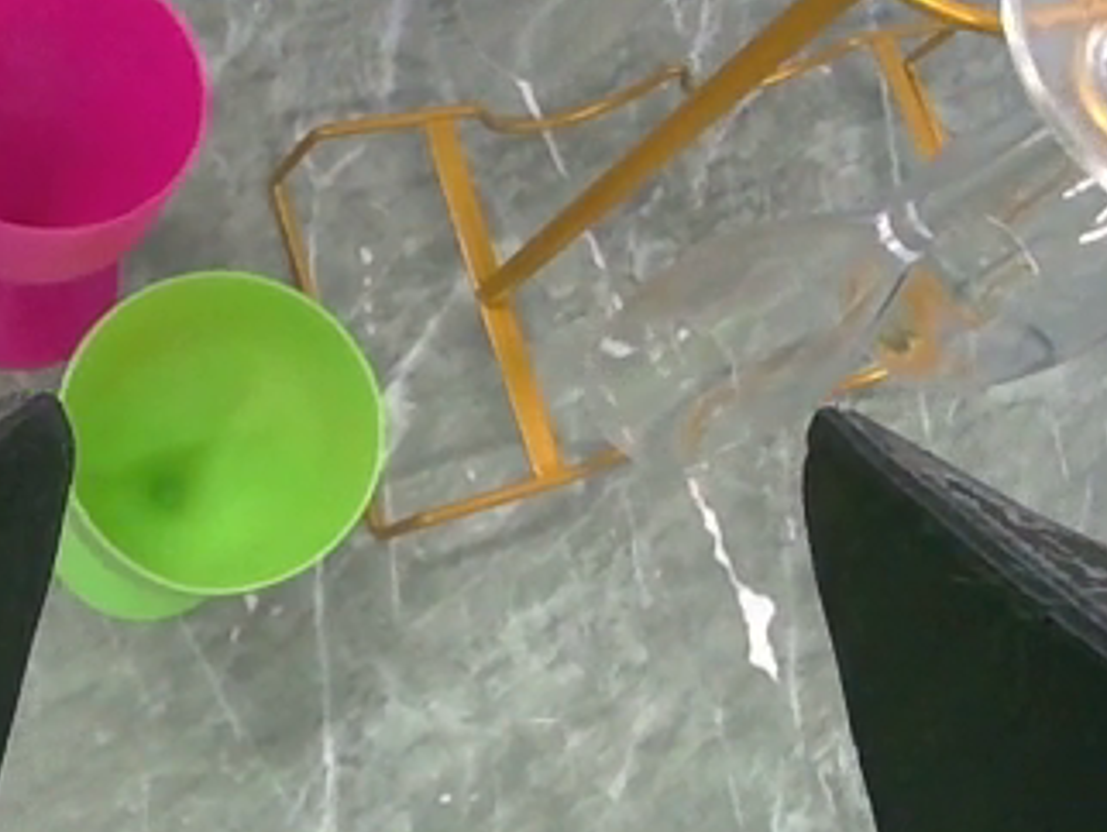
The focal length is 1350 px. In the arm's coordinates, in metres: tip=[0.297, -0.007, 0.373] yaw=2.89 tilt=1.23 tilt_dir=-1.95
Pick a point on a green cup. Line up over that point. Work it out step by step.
Green cup: at (221, 397)
Spot straight below the gripper: (189, 593)
Gap right in the image ≈ 0.015 m
Gap up in the image ≈ 0.066 m
Image right, in the arm's axes = (cos(yaw), sin(yaw)) = (cos(2.89), sin(2.89)) = (-0.969, 0.249)
Image up, in the arm's axes = (-sin(yaw), cos(yaw)) = (-0.249, -0.969)
Move = gap right · image right + gap up · image up = 0.015 · (-0.969, 0.249) + 0.066 · (-0.249, -0.969) = (-0.031, -0.060) m
Target = tip + move = (0.297, -0.007) + (-0.031, -0.060) = (0.266, -0.067) m
Distance to move = √((-0.031)² + (-0.060)²) = 0.068 m
Already lined up (within 0.02 m)? 0.068 ≥ 0.02, so no
